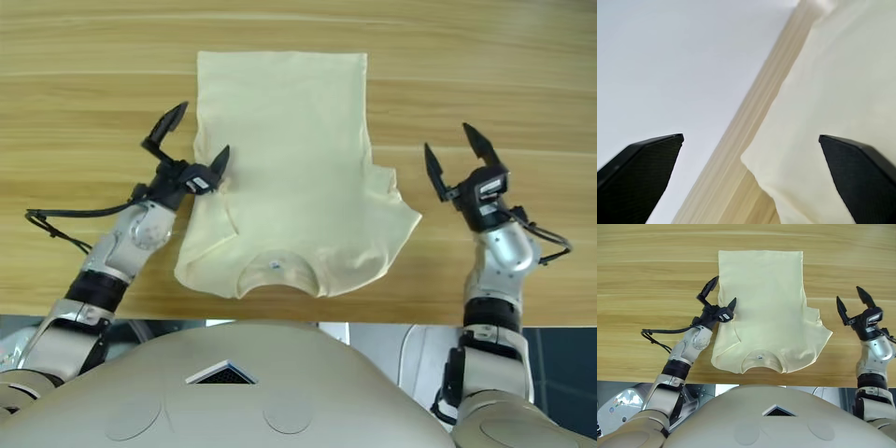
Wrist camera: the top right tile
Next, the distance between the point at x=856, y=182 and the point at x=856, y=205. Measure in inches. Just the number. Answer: 0.4
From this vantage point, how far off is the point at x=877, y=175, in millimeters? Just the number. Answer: 53
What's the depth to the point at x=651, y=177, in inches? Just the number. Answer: 2.6
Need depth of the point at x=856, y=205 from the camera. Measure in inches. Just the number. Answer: 2.5
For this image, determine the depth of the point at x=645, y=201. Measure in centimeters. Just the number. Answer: 6.2
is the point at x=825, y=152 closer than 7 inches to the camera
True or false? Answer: True.
